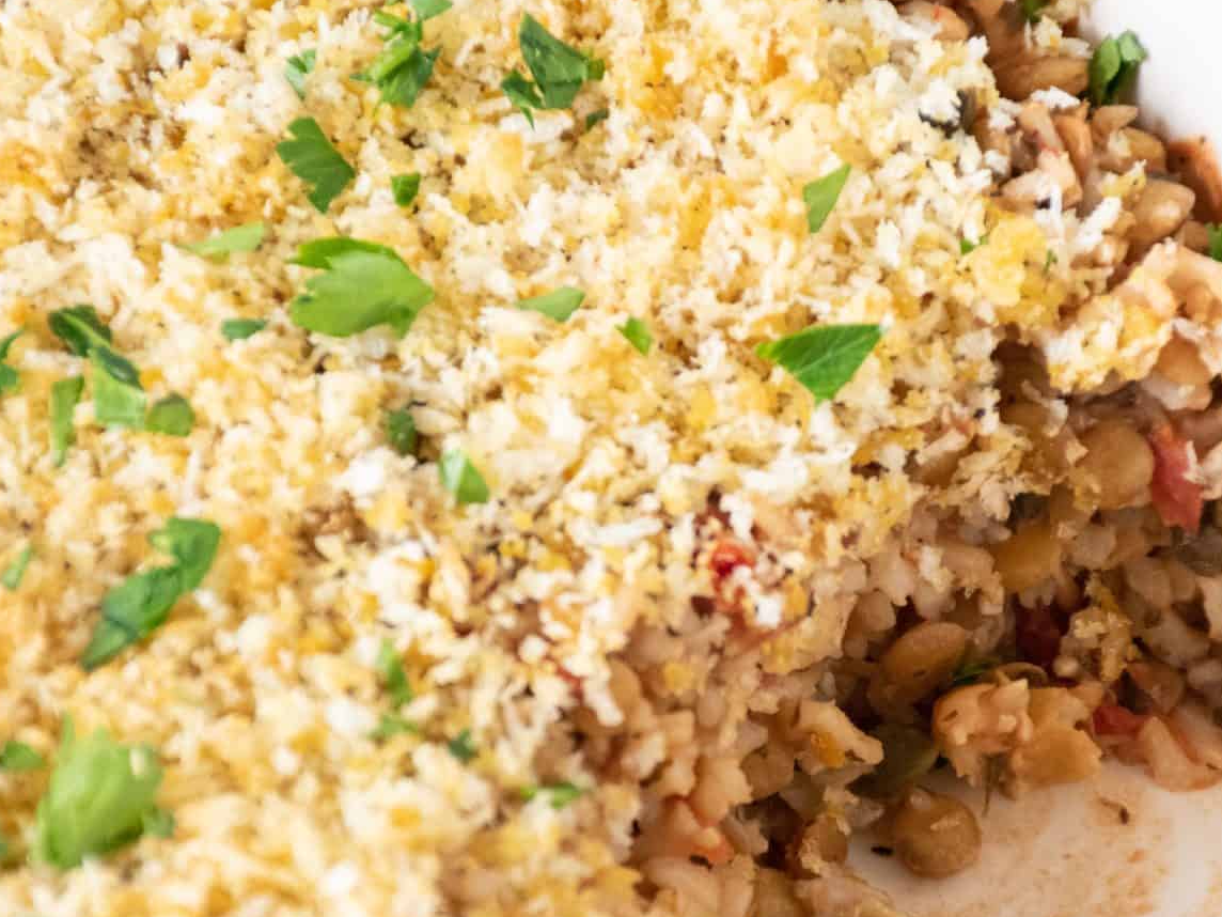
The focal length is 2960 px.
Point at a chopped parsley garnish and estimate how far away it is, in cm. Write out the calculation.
Pixel: (153, 588)
Edges: (85, 669), (209, 523)
Apparent size = sqrt((209 - 85)**2 + (669 - 523)**2) = 192 px
Real size ~ 1.7 cm
Distance from the camera = focal length * real size / apparent size = 2960 * 1.7 / 192 = 26.2 cm
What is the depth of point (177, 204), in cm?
28.9
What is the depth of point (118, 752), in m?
0.250
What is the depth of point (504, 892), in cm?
25.0
